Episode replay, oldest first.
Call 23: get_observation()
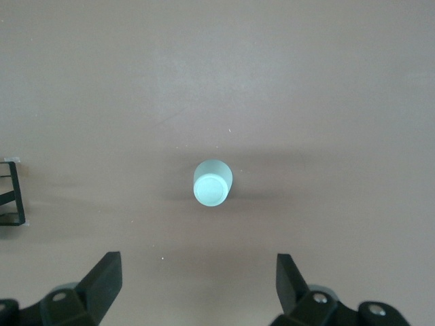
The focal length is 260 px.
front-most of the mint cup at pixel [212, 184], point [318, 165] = The mint cup at pixel [212, 184]
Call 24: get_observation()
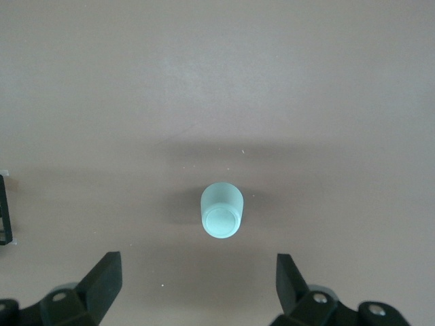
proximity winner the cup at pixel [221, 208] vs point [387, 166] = The cup at pixel [221, 208]
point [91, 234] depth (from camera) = 19.1 inches
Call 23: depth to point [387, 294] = 21.7 inches
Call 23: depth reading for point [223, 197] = 17.1 inches
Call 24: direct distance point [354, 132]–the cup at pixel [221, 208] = 10.2 inches
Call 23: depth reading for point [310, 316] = 3.7 inches
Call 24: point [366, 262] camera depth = 19.0 inches
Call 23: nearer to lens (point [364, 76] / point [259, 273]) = Point [364, 76]
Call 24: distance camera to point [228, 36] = 16.2 inches
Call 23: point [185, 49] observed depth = 18.5 inches
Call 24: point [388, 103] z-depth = 16.7 inches
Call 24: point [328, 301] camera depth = 4.0 inches
